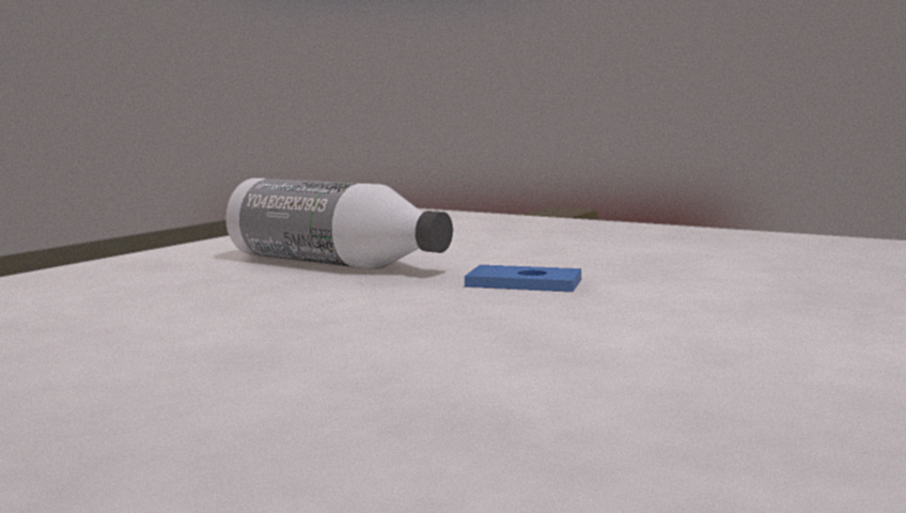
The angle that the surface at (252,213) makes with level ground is 75°.
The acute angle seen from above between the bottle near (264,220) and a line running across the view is 33°.
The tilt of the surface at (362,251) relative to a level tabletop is 63°.
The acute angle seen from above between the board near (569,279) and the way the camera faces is 74°.
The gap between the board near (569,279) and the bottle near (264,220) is 26 millimetres.
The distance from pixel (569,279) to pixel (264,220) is 250 millimetres.
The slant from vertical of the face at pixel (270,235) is 15°.
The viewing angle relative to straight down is 80°.
